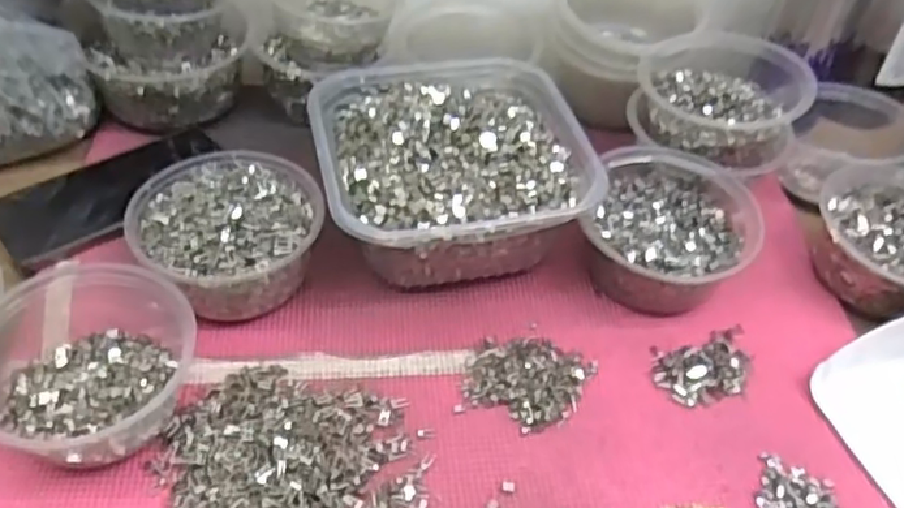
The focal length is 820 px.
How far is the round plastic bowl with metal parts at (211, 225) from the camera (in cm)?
51.8
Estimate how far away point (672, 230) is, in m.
0.511
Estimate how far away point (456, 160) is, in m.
0.531
